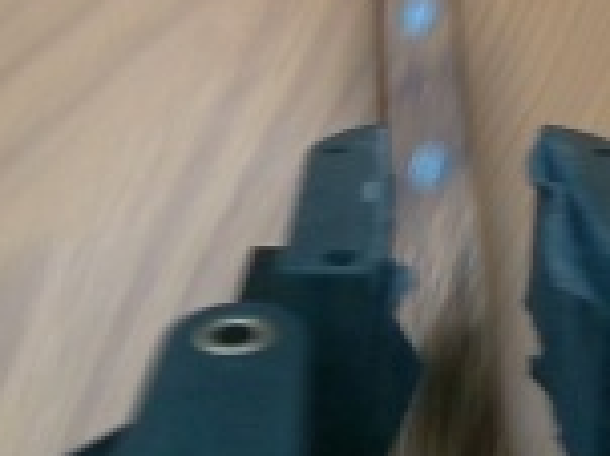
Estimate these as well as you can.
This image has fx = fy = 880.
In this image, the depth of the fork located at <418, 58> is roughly 0.152 m.
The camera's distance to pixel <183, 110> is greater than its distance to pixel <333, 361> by 0.075 m.
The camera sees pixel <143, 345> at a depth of 0.134 m.
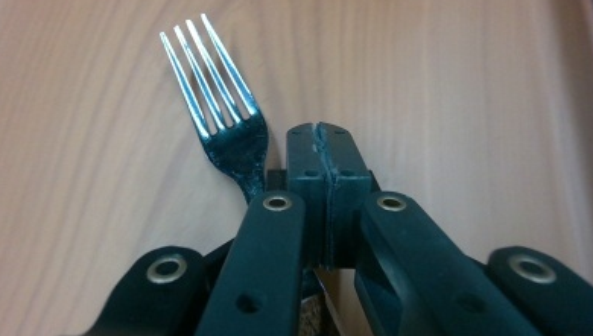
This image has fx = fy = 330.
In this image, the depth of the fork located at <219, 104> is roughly 0.120 m.
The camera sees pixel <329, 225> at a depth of 0.083 m.
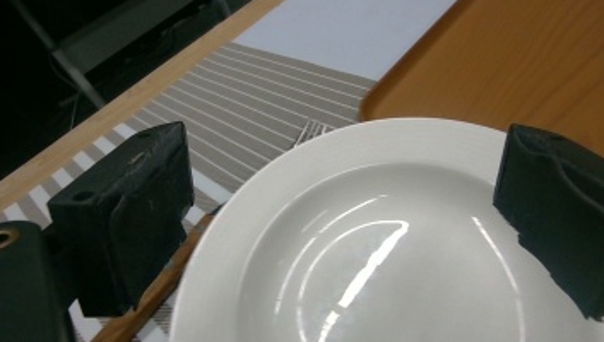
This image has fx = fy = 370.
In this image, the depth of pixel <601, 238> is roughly 0.065 m.
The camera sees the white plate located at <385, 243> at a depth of 0.203 m.
